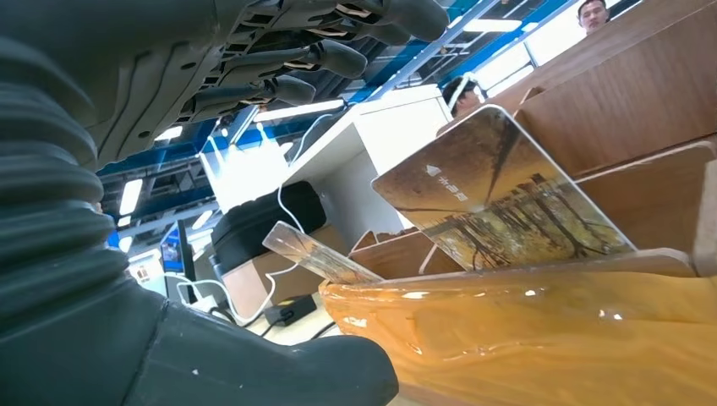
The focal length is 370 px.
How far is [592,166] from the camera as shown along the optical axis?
7.38 inches

